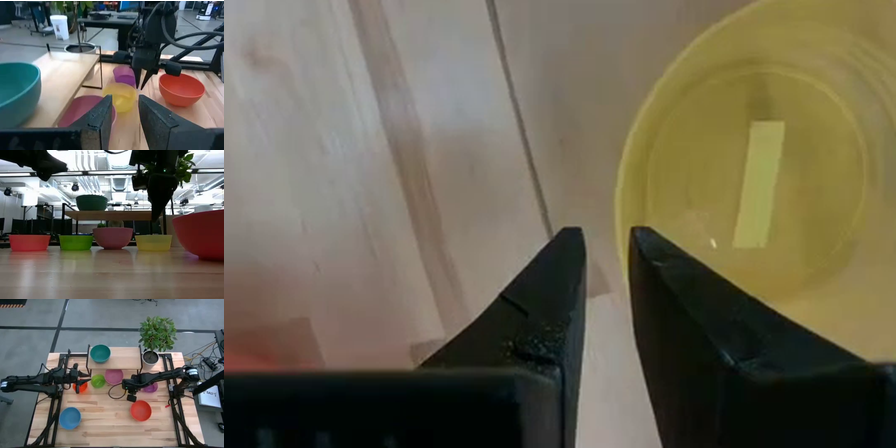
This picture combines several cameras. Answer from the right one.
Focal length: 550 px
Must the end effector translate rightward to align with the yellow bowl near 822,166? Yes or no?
Yes
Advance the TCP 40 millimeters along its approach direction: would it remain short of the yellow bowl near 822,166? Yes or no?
Yes
